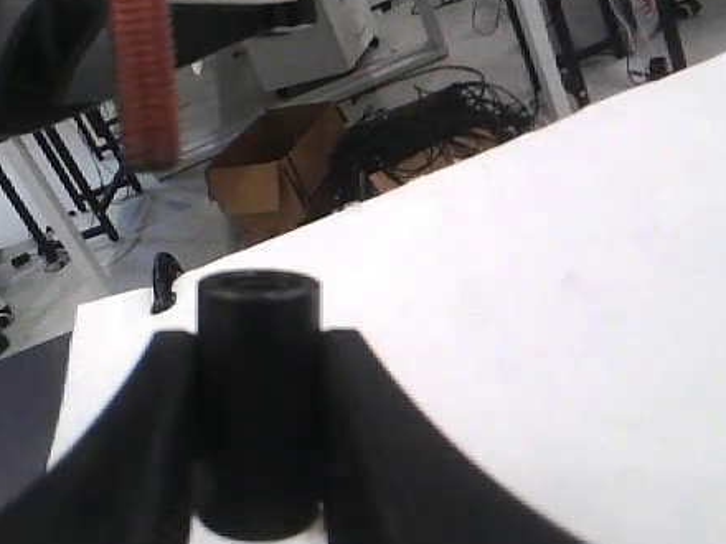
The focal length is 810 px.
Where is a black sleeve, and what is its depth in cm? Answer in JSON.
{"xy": [258, 406], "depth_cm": 10.5}
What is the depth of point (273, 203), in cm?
205.1
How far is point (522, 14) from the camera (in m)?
1.809
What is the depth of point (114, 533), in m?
0.067
